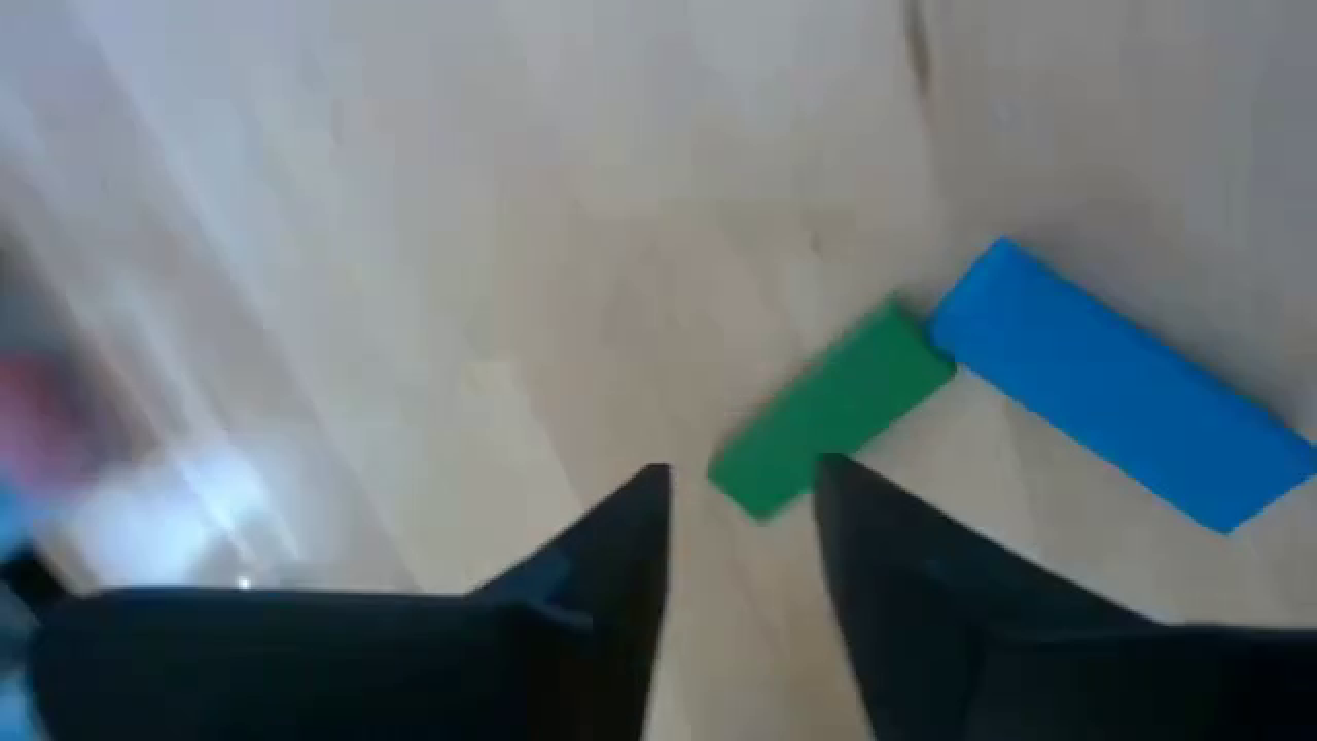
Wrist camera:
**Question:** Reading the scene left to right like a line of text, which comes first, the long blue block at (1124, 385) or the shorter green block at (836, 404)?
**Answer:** The shorter green block.

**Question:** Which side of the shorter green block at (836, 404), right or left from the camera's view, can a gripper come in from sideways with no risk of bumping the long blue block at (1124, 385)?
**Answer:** Left.

